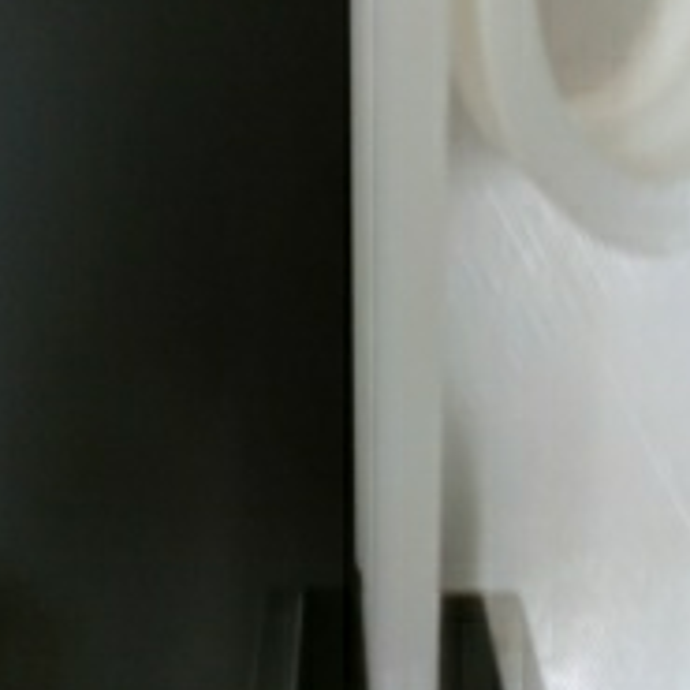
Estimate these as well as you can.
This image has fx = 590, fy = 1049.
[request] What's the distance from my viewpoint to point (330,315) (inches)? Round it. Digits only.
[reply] 5
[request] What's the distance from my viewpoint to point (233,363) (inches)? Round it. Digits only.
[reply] 5
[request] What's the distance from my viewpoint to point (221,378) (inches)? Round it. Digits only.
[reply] 5
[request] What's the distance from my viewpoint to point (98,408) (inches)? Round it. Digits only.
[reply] 5
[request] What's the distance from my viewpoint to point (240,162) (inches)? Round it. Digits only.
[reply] 4
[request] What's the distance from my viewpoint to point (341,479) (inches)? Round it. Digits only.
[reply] 5
